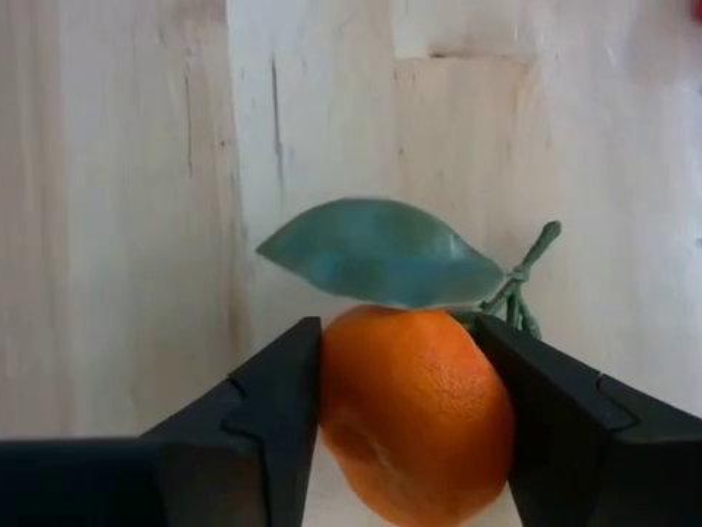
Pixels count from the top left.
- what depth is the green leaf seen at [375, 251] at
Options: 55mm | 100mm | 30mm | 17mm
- 100mm
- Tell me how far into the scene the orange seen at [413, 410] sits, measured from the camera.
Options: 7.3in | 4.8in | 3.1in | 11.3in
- 3.1in
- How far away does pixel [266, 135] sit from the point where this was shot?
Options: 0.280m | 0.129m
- 0.129m
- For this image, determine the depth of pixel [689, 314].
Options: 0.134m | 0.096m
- 0.134m
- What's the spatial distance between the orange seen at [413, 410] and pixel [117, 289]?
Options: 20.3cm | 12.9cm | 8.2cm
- 8.2cm
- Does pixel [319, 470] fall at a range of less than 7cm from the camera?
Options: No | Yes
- No
